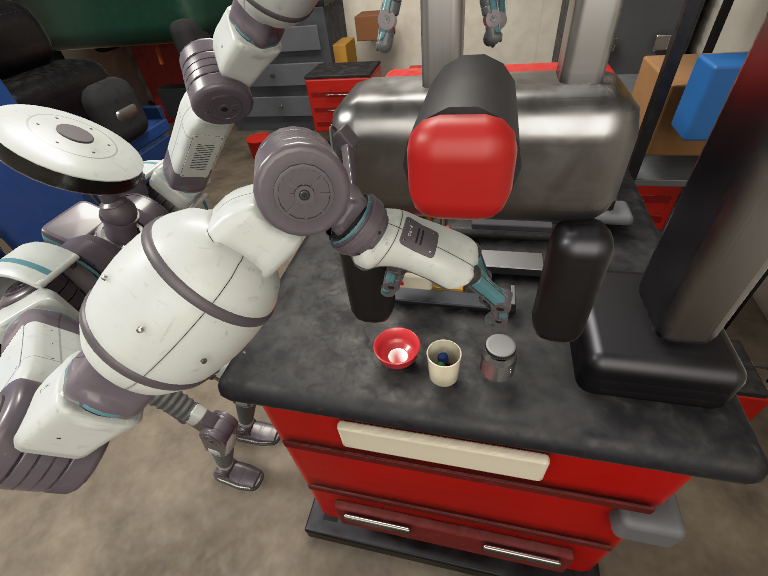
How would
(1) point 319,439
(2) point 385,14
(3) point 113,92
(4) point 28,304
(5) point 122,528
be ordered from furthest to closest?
(3) point 113,92
(5) point 122,528
(1) point 319,439
(4) point 28,304
(2) point 385,14

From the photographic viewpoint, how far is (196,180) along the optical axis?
977 mm

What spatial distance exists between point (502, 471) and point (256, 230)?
78.2cm

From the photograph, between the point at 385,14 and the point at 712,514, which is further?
the point at 712,514

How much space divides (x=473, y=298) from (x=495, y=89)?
670mm

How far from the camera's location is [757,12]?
2362 millimetres

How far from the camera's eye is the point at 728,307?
61.6cm

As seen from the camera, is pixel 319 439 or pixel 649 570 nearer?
pixel 319 439

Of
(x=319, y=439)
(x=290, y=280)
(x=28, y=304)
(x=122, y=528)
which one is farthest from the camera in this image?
(x=122, y=528)

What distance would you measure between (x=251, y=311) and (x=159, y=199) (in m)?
0.894

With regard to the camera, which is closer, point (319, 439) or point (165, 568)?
point (319, 439)

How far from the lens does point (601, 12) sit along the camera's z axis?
1.381 ft

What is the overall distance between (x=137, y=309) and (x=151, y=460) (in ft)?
6.290

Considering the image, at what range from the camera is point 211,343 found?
34.0 cm

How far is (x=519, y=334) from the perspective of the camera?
0.880 metres

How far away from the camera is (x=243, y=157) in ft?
14.093

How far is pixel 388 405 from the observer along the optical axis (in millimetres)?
783

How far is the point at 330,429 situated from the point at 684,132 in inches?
55.84

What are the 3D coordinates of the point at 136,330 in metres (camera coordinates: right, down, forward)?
(-0.198, 0.034, 0.312)

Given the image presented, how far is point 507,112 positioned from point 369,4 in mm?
4992

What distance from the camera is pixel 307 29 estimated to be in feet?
12.887

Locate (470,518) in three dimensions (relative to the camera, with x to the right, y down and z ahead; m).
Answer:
(0.249, 0.665, 1.126)

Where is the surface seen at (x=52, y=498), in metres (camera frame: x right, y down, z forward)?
(-1.472, 0.935, 1.733)
